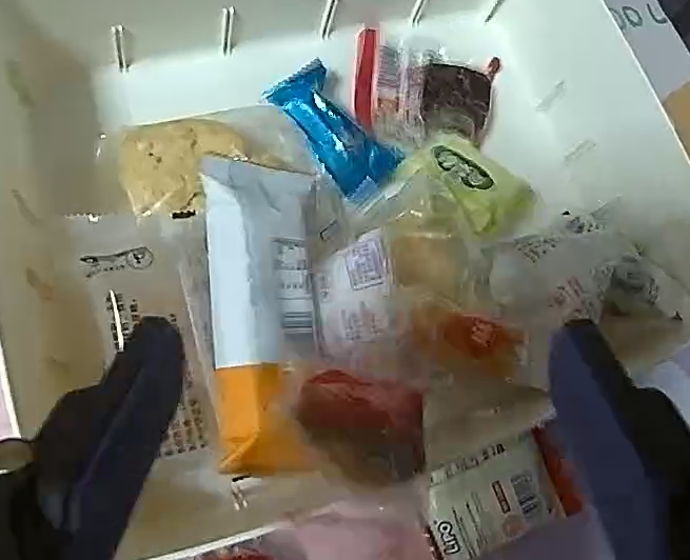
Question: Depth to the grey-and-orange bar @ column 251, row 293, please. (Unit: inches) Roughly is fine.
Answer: 10 in.

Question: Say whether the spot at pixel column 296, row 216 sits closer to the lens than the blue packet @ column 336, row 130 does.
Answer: Yes.

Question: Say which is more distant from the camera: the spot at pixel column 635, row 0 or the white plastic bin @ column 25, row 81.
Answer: The spot at pixel column 635, row 0.

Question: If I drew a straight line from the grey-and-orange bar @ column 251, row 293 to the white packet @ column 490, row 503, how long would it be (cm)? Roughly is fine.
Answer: 16 cm.

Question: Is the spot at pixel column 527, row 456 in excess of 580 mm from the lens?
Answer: No.

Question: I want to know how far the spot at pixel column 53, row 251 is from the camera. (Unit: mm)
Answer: 294 mm.

